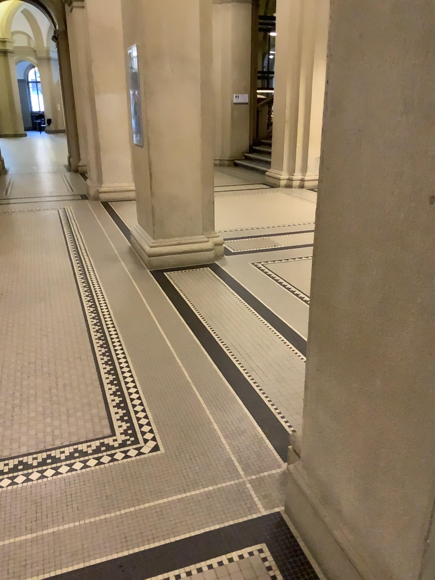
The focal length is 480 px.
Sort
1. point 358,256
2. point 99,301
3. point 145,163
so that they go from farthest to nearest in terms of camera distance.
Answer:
point 145,163 → point 99,301 → point 358,256

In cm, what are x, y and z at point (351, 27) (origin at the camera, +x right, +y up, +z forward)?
(35, 66, 123)

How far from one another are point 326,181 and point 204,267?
3.39m

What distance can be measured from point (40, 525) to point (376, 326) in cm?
153

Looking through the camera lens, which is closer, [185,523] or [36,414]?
[185,523]

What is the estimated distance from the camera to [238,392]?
2.78 metres

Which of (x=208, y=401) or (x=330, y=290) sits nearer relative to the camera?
(x=330, y=290)

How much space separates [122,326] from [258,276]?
150cm

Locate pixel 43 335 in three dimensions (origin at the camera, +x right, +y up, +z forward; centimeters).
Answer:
(-125, -37, 345)

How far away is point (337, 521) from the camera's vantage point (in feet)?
5.24

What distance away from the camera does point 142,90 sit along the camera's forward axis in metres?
4.45

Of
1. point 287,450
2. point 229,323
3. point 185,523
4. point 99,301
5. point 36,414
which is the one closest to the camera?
point 185,523

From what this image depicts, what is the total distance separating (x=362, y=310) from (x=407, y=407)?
0.93ft

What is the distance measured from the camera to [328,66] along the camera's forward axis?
1.34m

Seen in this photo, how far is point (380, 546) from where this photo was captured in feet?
4.55

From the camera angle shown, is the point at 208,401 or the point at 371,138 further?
the point at 208,401

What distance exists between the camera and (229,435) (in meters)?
2.41

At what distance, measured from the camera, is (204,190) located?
4.97 metres

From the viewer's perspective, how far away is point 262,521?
6.24 feet

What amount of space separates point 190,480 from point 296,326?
170 centimetres

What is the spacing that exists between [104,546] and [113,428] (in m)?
0.71

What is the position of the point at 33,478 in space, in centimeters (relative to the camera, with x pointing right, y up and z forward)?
(-81, -86, 213)

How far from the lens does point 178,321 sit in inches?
145
